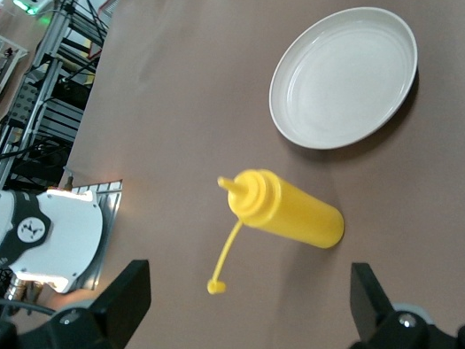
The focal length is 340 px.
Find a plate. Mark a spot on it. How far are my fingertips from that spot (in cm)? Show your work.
Where the fingertips would meet: at (253, 269), depth ≈ 16.4 cm
Plate: at (343, 77), depth ≈ 44.3 cm
Ahead = object depth − fingertip depth = 44.3 − 16.4 = 27.9 cm
Right of the fingertips ≈ 9.8 cm
Down from the fingertips ≈ -14.7 cm
Distance = √(ahead² + right² + down²) = √(27.9² + 9.8² + (-14.7)²) = 33.0 cm
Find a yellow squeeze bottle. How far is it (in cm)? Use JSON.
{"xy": [268, 205], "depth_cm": 26.1}
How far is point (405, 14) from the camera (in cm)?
43.2
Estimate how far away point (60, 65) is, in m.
1.46
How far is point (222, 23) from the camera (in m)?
0.66
